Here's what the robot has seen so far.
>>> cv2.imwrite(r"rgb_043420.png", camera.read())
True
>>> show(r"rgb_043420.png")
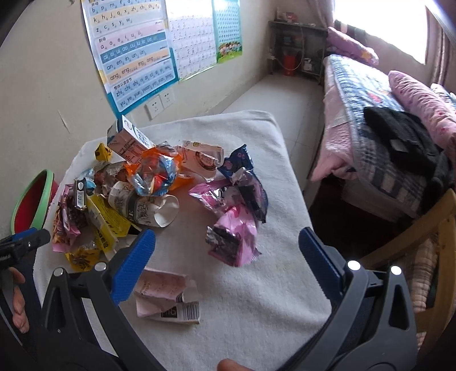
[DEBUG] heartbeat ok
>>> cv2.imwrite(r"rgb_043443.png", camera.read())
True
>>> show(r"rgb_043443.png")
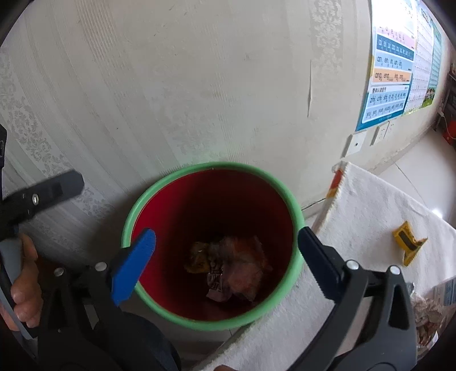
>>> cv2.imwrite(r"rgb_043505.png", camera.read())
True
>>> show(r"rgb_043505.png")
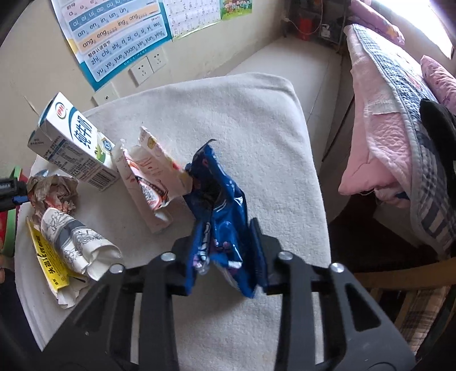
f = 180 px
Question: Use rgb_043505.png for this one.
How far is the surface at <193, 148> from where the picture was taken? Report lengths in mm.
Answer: It's roughly 178 mm from the lens.

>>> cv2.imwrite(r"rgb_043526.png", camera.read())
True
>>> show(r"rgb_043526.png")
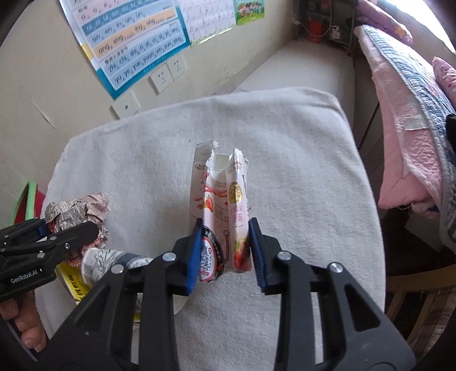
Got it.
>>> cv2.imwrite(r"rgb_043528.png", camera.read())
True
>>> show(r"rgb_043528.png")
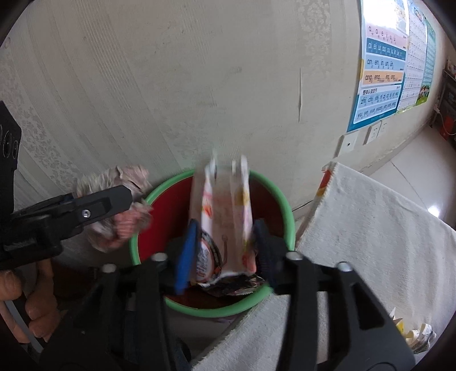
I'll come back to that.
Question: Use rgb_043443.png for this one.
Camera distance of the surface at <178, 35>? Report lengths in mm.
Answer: It's 147 mm away.

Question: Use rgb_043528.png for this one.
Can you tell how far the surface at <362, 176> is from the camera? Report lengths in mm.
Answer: 255 mm from the camera.

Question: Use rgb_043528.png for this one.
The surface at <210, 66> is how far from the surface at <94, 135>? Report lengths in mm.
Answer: Somewhere around 205 mm.

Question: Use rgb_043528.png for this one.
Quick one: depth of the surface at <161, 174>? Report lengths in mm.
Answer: Looks like 314 mm.

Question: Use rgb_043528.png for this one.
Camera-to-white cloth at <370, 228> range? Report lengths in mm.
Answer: It's roughly 197 mm from the lens.

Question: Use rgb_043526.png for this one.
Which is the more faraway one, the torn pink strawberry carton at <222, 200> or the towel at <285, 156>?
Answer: Farther: the towel

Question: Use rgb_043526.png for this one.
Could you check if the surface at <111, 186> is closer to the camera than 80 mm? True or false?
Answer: False.

